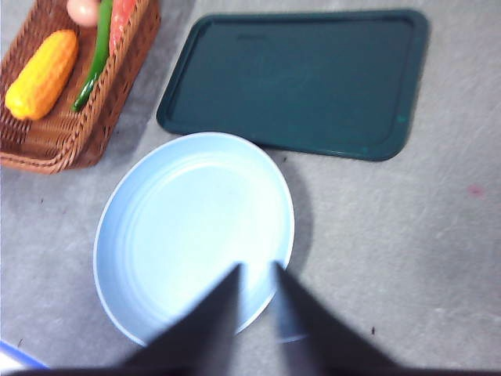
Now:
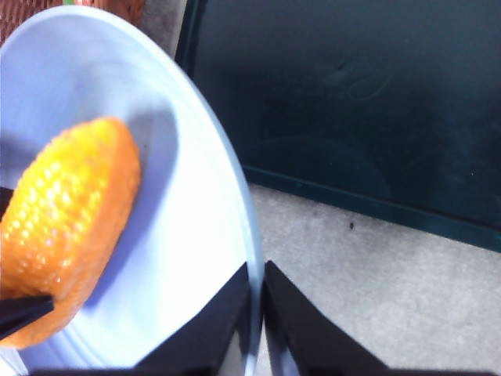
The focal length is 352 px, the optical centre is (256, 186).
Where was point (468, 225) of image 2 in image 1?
[348, 147]
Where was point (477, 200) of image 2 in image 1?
[353, 136]
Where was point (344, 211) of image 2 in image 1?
[279, 151]
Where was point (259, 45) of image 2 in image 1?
[233, 63]
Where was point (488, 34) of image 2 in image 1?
[357, 59]
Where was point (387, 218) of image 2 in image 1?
[305, 150]
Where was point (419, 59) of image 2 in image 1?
[323, 70]
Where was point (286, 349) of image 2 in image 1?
on the gripper
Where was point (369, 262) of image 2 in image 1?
[294, 178]
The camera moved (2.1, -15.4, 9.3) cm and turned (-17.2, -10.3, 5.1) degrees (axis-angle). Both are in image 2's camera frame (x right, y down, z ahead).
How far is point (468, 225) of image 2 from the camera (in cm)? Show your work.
Same point in image 1: (348, 147)
Lens distortion: small
Without the rotation = (348, 147) rotated by (17.2, 10.3, -5.1) degrees = (423, 13)
Shift in y = 13 - 225 = -212 px
Pixels from centre = 13 - 186 = -173 px
Depth = (focal length × move down - pixels from centre × move ahead) / shift = (352 × (-15.4) - (-173) × 9.3) / (-212) = (-5420.8 - (-1608.9)) / (-212) = -3811.9 / (-212) = 18.0 cm
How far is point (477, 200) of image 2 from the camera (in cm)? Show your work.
Same point in image 1: (353, 136)
Lens distortion: small
Without the rotation = (353, 136) rotated by (17.2, 10.3, -5.1) degrees = (429, -2)
Shift in y = -2 - 200 = -202 px
Pixels from centre = -2 - 186 = -188 px
Depth = (focal length × move down - pixels from centre × move ahead) / shift = (352 × (-15.4) - (-188) × 9.3) / (-202) = (-5420.8 - (-1748.4)) / (-202) = -3672.4 / (-202) = 18.2 cm
